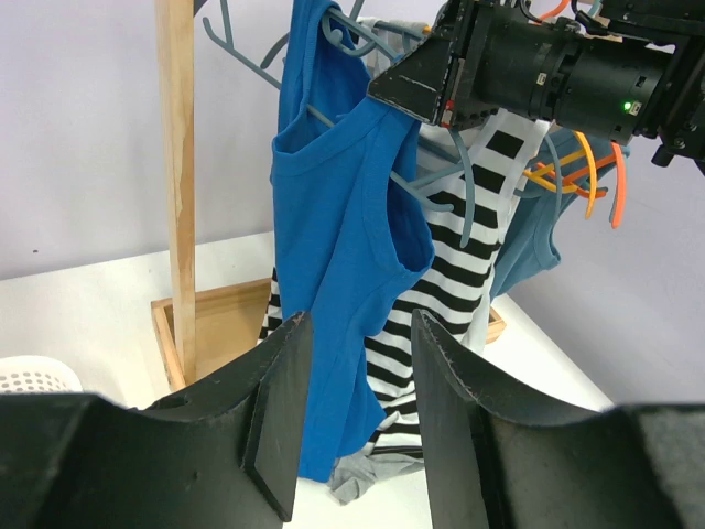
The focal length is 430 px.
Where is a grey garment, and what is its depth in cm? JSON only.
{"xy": [358, 471], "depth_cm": 58.2}
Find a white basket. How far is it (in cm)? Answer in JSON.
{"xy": [23, 374], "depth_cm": 51.2}
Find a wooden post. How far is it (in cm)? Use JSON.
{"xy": [180, 182], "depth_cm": 37.6}
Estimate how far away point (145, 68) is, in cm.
58.8
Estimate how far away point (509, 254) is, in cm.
57.2
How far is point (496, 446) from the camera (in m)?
0.055
